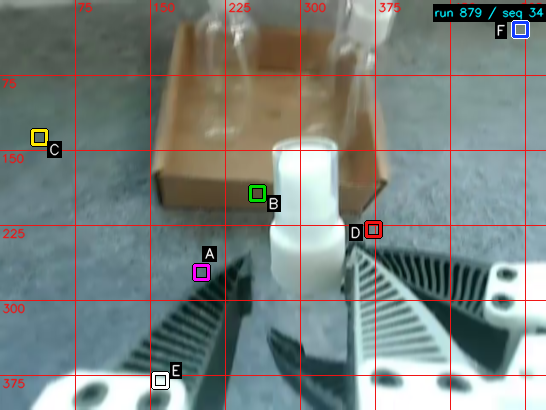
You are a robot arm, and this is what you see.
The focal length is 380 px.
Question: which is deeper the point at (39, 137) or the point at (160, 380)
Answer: point at (39, 137)

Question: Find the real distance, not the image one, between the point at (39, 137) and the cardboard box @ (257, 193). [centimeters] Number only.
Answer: 15.2

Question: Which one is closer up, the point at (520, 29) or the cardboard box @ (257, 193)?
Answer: cardboard box @ (257, 193)

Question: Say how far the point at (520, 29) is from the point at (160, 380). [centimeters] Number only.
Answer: 44.3

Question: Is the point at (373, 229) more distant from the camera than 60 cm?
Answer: No

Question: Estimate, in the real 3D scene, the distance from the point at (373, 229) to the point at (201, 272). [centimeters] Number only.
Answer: 11.4

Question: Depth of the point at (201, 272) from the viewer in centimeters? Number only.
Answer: 23.1

